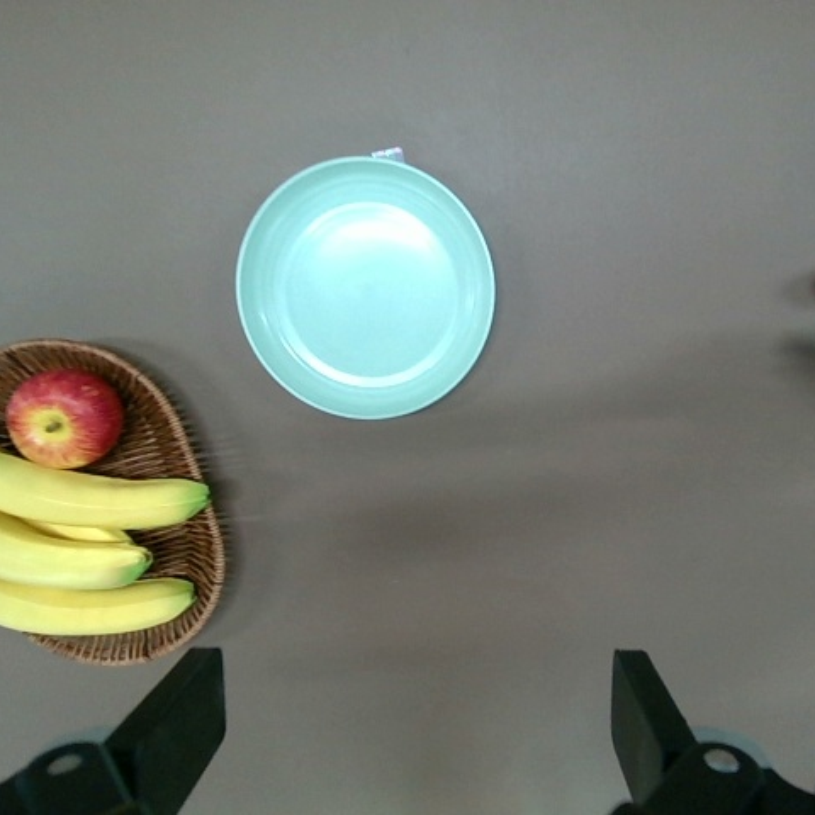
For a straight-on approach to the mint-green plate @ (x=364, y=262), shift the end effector 67 mm left and 150 mm up.
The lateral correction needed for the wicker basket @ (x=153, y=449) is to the left.
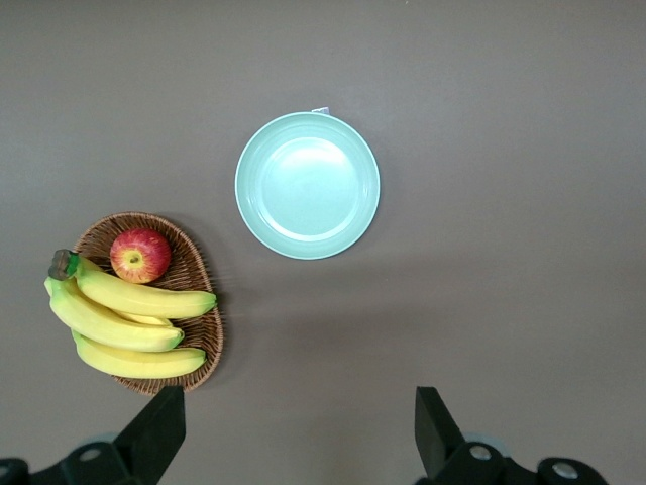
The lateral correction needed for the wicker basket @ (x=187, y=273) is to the left.
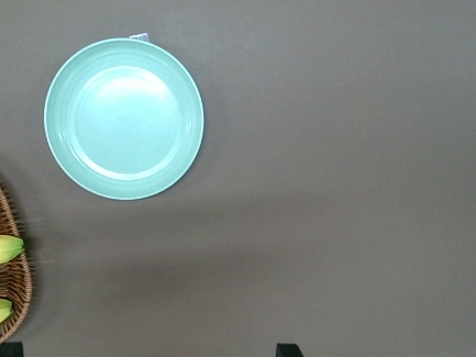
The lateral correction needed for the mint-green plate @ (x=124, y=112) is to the left.
